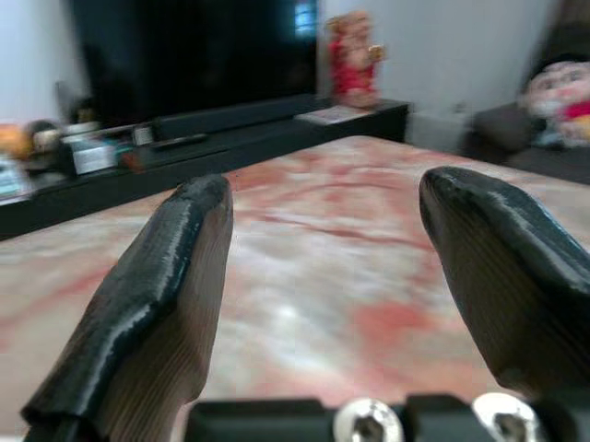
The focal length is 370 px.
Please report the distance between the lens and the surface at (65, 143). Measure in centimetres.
roughly 102.3 centimetres

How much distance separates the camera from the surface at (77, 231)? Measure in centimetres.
roughly 46.4 centimetres

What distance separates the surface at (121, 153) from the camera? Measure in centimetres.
roughly 110.0 centimetres

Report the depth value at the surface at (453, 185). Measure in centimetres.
roughly 8.1 centimetres

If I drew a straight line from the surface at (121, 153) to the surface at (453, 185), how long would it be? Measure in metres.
roughly 1.163 metres

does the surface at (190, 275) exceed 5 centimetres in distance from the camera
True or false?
true

